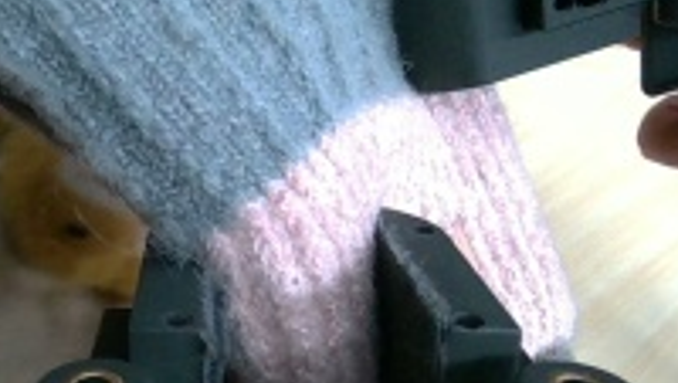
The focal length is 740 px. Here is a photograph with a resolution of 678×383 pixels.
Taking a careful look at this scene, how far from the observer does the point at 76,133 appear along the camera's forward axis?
0.271ft

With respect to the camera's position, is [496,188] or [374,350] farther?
[496,188]

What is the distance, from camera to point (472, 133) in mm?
126

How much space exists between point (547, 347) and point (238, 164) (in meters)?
0.069

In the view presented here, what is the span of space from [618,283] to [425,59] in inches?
11.65

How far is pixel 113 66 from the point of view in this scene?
83mm

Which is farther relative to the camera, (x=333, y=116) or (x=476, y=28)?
(x=476, y=28)

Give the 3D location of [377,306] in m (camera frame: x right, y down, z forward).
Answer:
(0.005, 0.015, 0.096)

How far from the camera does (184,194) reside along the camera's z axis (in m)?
0.086

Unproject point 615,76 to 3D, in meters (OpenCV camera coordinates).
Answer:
(0.167, -0.070, 0.488)

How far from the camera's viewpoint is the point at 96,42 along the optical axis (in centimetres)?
8.6

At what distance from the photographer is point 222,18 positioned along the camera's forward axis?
90mm

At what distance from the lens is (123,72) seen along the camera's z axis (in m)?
0.083

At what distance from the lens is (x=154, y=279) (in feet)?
0.277

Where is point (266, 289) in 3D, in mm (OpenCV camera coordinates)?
(-9, 12, 87)

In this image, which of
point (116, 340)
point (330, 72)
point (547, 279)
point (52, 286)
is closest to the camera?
point (116, 340)

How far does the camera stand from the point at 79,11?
0.095 metres

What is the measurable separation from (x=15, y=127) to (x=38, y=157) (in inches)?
0.67

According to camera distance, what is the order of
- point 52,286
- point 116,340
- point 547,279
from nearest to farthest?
point 116,340 < point 547,279 < point 52,286

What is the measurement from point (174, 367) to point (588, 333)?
1.028 feet

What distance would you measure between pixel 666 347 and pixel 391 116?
1.074ft

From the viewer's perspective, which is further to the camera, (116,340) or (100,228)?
(100,228)
